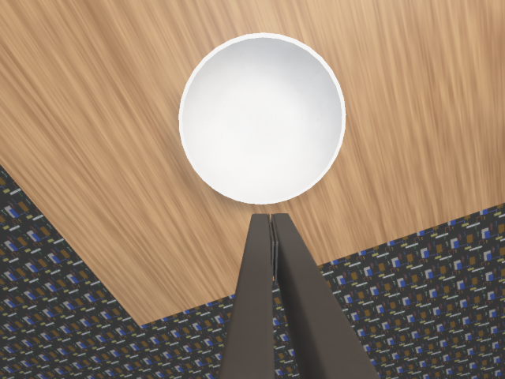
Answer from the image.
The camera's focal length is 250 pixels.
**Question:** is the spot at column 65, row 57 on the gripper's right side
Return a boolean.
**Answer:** False

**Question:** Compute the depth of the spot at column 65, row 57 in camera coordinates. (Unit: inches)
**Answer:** 8.9in.

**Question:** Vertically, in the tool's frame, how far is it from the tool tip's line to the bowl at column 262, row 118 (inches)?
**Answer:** Up 1.7in.

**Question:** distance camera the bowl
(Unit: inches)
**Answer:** 9.6in.

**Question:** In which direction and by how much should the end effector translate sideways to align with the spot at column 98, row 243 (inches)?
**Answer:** Left 7.8in.

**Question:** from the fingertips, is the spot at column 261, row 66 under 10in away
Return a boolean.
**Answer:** True

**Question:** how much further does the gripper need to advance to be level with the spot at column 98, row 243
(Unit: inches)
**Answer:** 5.7in.

